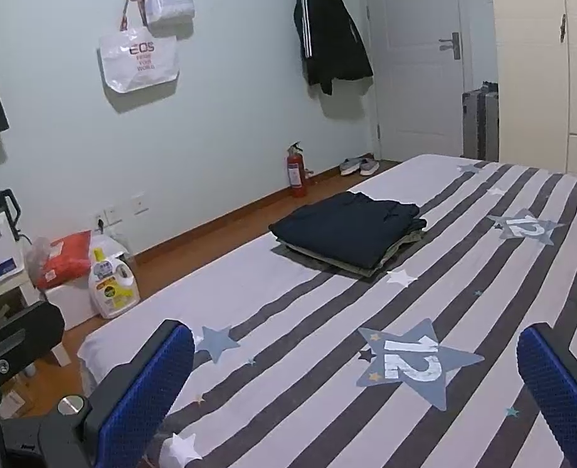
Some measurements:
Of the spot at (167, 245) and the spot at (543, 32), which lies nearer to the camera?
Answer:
the spot at (543, 32)
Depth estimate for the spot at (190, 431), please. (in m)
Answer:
0.53 meters
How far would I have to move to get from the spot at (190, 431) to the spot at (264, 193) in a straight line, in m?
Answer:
2.18 meters
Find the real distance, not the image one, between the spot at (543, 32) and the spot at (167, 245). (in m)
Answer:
2.36 meters
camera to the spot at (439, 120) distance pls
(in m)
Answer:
2.59 meters
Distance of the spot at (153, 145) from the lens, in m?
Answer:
2.02 meters
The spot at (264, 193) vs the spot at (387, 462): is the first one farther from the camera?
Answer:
yes
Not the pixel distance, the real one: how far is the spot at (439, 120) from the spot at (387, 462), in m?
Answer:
2.64 meters
